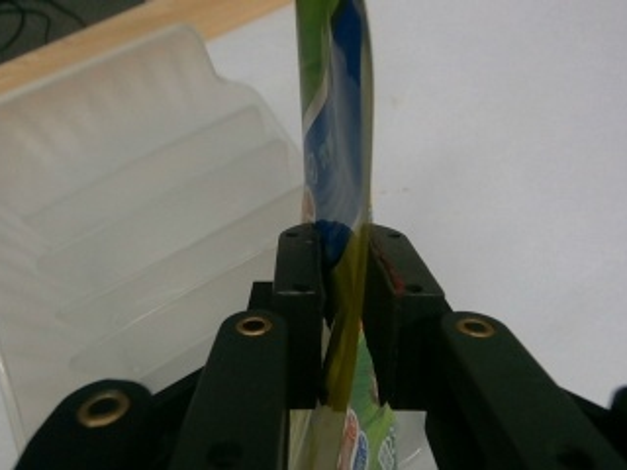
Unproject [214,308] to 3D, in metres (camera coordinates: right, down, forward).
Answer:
(-0.051, 0.038, 0.217)

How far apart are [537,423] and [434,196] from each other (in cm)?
22.3

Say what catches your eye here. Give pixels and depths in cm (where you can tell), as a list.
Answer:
- tub (81, 218): 19.7 cm
- tall pouch (337, 128)

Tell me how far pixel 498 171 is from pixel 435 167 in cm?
3.9

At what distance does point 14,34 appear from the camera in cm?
117.1

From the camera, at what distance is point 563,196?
26.6 cm

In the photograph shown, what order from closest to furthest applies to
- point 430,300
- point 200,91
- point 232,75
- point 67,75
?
1. point 430,300
2. point 67,75
3. point 200,91
4. point 232,75

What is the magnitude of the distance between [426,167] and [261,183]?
0.113 meters

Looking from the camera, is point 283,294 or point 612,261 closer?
point 283,294

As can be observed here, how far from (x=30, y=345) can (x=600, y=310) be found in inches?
10.86

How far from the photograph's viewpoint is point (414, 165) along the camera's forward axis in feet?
0.901

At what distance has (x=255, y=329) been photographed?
7.1 centimetres

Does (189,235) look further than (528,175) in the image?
No

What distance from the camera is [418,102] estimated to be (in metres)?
0.295

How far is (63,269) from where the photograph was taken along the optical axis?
190 mm

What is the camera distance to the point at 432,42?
12.50 inches

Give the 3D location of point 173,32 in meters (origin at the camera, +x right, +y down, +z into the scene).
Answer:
(-0.067, -0.096, 0.199)

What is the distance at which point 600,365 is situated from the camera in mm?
226
